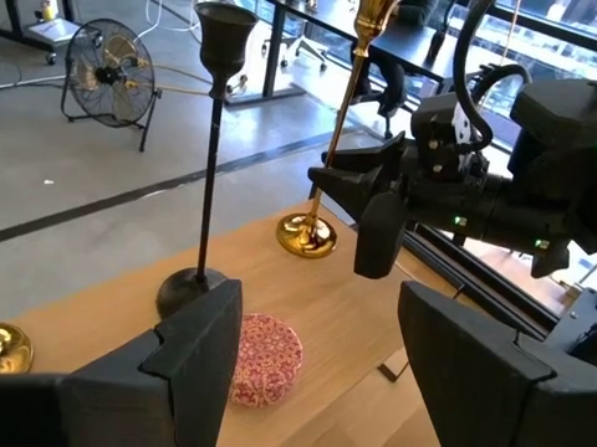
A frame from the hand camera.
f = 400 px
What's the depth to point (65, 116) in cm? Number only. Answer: 227
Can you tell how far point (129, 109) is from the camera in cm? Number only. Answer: 214
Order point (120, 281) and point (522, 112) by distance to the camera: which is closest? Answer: point (522, 112)
